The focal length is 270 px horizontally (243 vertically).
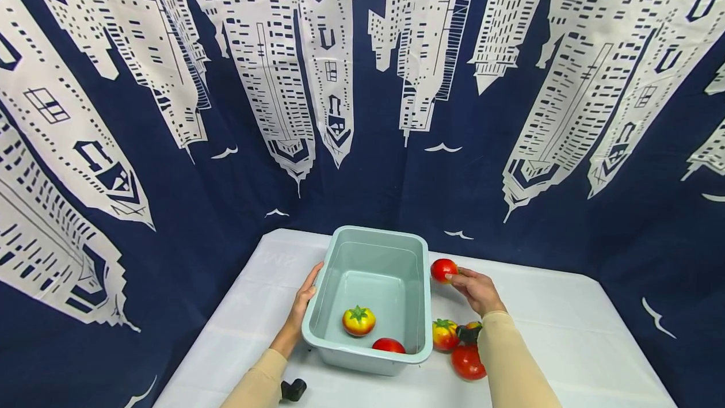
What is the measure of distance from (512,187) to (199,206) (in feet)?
2.326

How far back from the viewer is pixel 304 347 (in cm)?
60.7

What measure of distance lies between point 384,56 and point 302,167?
0.361 metres

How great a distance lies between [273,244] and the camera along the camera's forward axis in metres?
0.856

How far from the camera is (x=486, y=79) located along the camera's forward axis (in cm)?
52.3

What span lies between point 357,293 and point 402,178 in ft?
1.210

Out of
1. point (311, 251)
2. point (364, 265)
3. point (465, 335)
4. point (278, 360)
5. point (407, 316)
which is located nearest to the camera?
point (278, 360)

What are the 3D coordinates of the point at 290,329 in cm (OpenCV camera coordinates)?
(-13.7, 26.2, 51.4)

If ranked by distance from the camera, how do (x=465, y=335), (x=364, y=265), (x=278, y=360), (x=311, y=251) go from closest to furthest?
1. (x=278, y=360)
2. (x=465, y=335)
3. (x=364, y=265)
4. (x=311, y=251)

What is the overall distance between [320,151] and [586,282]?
854 mm

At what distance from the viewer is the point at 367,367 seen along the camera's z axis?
1.876 feet

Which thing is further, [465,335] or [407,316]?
[407,316]

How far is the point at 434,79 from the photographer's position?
525mm

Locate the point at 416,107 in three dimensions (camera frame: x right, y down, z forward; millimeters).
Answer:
(110, -222, 571)

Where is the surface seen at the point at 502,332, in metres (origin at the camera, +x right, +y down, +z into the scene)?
(0.232, 0.237, 0.461)

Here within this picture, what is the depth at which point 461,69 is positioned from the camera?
1.655ft

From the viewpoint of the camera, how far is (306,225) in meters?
0.852

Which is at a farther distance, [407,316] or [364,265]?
[364,265]

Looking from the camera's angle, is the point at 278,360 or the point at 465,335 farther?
the point at 465,335

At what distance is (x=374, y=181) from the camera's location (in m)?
0.709

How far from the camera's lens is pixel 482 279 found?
60.5cm

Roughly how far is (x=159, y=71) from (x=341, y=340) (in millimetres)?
661

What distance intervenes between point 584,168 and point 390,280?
52.1 centimetres
